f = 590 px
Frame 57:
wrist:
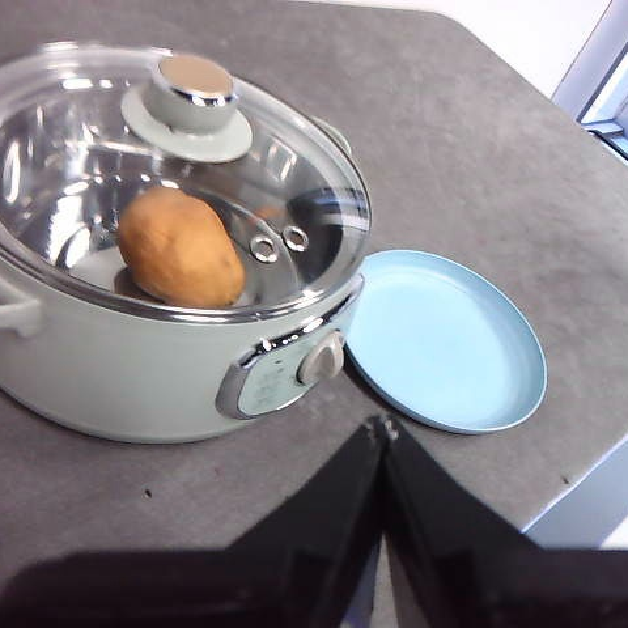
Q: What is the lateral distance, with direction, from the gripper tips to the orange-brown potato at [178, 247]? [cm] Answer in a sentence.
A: In the left-right direction, the orange-brown potato at [178, 247] is displaced from the claw by 12 cm to the left.
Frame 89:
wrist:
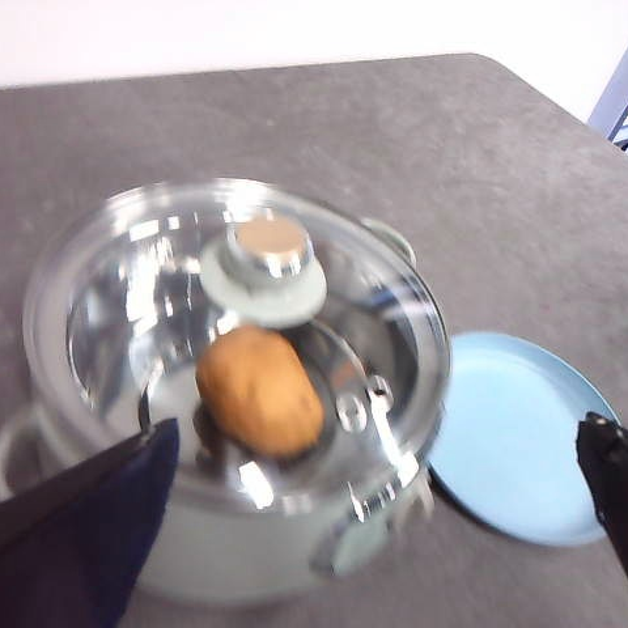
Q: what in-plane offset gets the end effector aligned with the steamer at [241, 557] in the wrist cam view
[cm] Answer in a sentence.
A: Aligning the claw with the steamer at [241, 557] in the tool frame takes 7 cm to the left and 16 cm down.
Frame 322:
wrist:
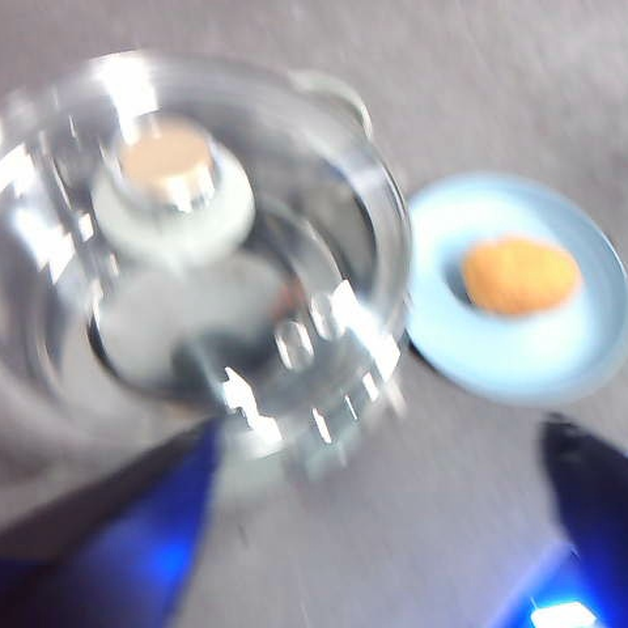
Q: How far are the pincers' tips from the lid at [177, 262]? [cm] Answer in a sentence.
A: The Euclidean distance from the gripper fingertips to the lid at [177, 262] is 19 cm.
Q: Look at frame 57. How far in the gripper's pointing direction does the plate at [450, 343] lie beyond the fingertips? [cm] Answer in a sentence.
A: The plate at [450, 343] lies ahead of the gripper tips, along the gripper axis, by 39 cm.
